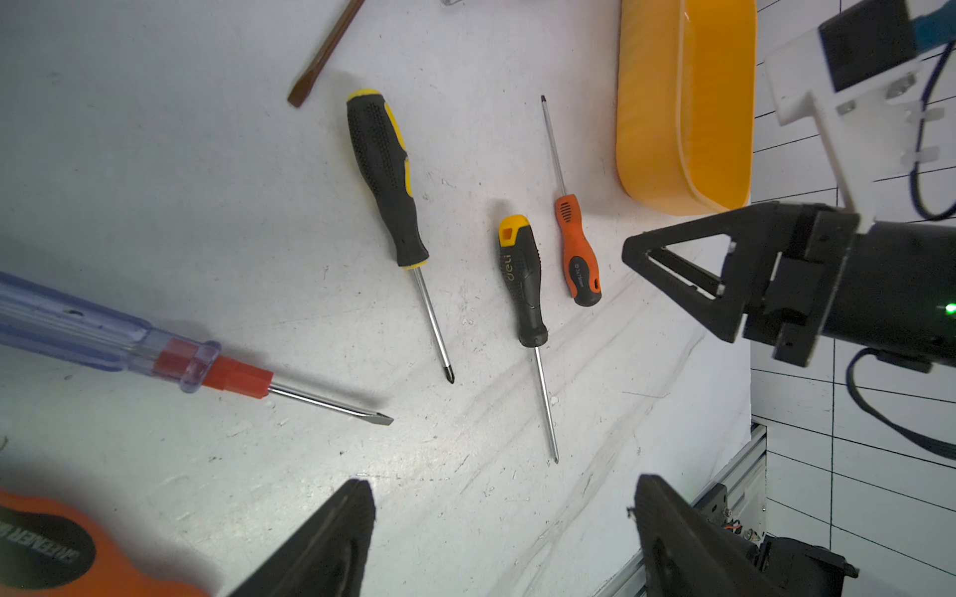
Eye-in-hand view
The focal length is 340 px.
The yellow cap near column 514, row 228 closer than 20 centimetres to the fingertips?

yes

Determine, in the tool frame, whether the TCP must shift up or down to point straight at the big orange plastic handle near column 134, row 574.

down

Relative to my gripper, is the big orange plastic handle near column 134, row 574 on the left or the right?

left

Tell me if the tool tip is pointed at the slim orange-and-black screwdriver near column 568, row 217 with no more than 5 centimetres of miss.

no

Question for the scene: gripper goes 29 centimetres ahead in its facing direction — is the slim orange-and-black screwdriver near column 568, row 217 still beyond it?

no

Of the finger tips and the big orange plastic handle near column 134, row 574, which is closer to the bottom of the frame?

the big orange plastic handle near column 134, row 574

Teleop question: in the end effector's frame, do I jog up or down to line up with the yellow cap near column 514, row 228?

up

